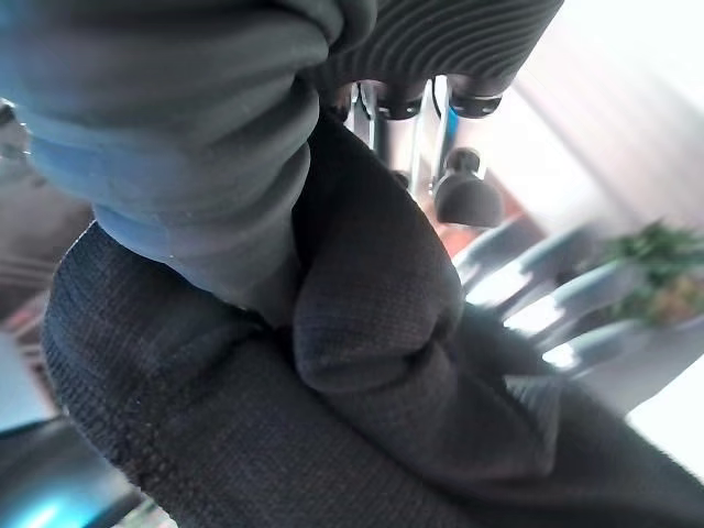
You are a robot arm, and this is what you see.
A straight line from the surface at 481,20 to the surface at 311,425 would be 86 millimeters long.
The z-distance from the camera to the surface at 112,440 is 66 millimeters.
Between the surface at 647,476 and the surface at 427,243, the distance is 68 millimeters.
The range from the camera to the surface at 647,476 is 72 millimeters.
The scene depth at the surface at 246,458 is 65 millimeters.
From the lens, the surface at 427,243 is about 67 millimeters away.
In camera coordinates, the surface at 311,425 has a depth of 66 millimeters.
